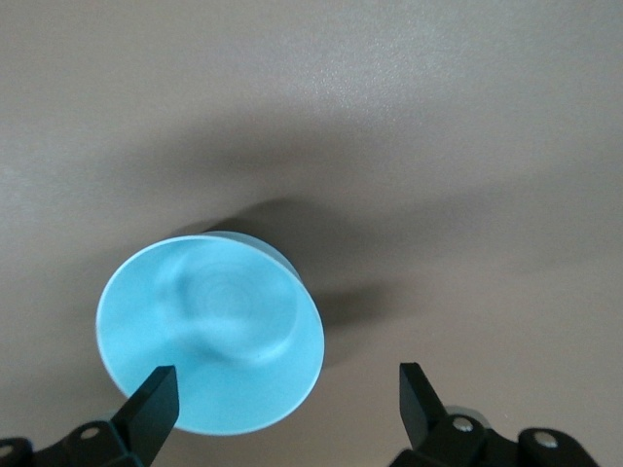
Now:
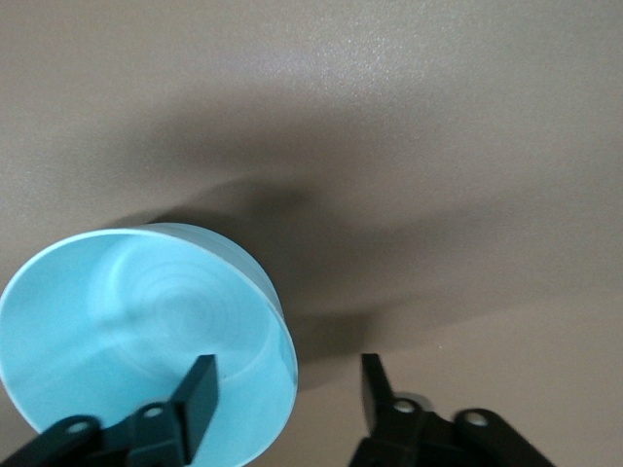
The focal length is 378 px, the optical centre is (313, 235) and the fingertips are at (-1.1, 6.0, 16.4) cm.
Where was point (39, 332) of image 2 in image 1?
[124, 318]
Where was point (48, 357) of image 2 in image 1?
[130, 341]
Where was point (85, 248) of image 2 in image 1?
[154, 254]
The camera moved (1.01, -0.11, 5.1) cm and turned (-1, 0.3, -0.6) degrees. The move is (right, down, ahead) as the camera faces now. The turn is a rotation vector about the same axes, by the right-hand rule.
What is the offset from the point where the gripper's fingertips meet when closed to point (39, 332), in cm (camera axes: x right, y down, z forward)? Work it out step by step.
In image 1: (124, 318)
Lens distortion: small
With the camera's turn undone = (124, 318) rotated by (1, -0.3, 0.6) degrees = (121, 309)
Disparity in x = 121 - 39 = 82 px
Pixels from centre = 121 - 313 = -192 px
Depth = (focal length × move right - pixels from centre × move ahead) / disparity = (378 × 1.01 - (-192) × 5.1) / 82 = (381.78 - (-979.2)) / 82 = 1360.98 / 82 = 16.6 cm
Right of the camera ≈ -12.2 cm
Down from the camera ≈ 4.3 cm
From the fingertips = (right, down, depth) - fingertips = (-12.2, 4.3, 16.6) - (-1.1, 6.0, 16.4) = (-11.1, -1.7, 0.2) cm
Between the fingers? no
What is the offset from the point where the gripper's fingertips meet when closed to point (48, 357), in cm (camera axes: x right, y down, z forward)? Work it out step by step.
In image 1: (130, 341)
Lens distortion: small
With the camera's turn undone = (130, 341) rotated by (1, -0.3, 0.6) degrees = (127, 332)
Disparity in x = 127 - 48 = 79 px
Pixels from centre = 127 - 313 = -186 px
Depth = (focal length × move right - pixels from centre × move ahead) / disparity = (378 × 1.01 - (-186) × 5.1) / 79 = (381.78 - (-948.6)) / 79 = 1330.38 / 79 = 16.8 cm
Right of the camera ≈ -12.0 cm
Down from the camera ≈ 5.5 cm
From the fingertips = (right, down, depth) - fingertips = (-12.0, 5.5, 16.8) - (-1.1, 6.0, 16.4) = (-10.9, -0.5, 0.4) cm
Between the fingers? no
